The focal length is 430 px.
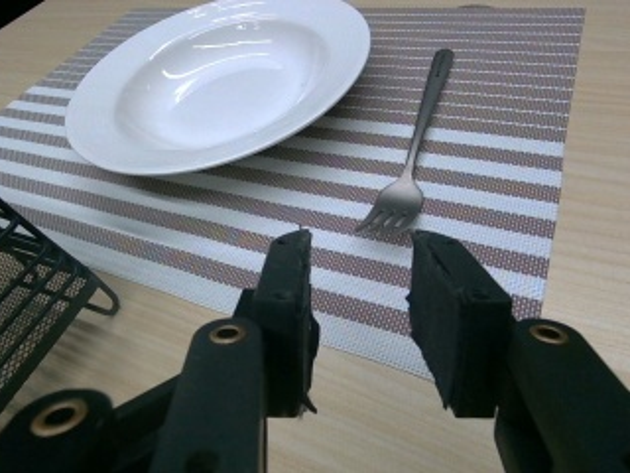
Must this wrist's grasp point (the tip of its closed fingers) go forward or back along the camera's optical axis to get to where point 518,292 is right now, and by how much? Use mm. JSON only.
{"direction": "forward", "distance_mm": 71}

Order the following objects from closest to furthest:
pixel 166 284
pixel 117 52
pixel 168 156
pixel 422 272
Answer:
pixel 422 272 < pixel 166 284 < pixel 168 156 < pixel 117 52

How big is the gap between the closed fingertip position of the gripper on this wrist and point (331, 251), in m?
0.105

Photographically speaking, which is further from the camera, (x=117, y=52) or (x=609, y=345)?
(x=117, y=52)

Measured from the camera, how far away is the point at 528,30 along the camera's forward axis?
0.997 feet

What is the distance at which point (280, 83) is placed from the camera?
1.019 feet

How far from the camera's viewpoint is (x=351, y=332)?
0.188m

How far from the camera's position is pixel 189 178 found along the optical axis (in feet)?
0.904

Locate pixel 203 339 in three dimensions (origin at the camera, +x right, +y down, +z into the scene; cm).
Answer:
(-1.8, 1.7, 7.0)

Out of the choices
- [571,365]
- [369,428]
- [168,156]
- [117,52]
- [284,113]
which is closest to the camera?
[571,365]

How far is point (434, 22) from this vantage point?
33.6 cm

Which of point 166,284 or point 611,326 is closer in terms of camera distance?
point 611,326

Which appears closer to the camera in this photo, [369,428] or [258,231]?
[369,428]

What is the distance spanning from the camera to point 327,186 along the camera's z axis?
24.7 cm

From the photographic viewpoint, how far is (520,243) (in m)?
0.198

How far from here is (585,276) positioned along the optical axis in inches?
7.16

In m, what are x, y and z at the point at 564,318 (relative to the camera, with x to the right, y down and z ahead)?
(0.102, 0.034, 0.173)

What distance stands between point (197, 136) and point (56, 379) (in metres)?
0.166

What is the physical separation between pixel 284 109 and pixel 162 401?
247 millimetres

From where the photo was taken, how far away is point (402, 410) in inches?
6.46

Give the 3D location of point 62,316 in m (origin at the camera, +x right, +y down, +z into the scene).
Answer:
(-0.110, 0.035, 0.187)

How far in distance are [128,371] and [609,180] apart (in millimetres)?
251

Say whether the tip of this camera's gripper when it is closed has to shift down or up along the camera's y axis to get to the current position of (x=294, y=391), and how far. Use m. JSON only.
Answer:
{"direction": "down", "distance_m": 0.022}

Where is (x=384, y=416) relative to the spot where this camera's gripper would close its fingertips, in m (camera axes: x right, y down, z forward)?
(0.016, 0.063, 0.052)

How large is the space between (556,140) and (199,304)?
0.689 ft

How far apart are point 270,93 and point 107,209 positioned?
13.6 cm

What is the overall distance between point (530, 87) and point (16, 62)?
496 mm
